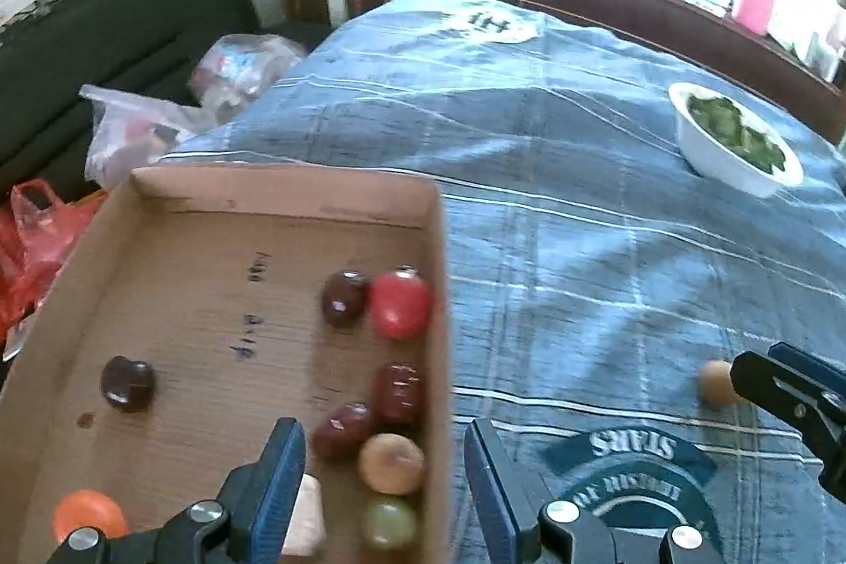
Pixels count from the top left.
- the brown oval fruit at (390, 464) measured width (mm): 26
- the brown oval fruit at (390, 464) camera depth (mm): 165
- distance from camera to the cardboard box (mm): 238
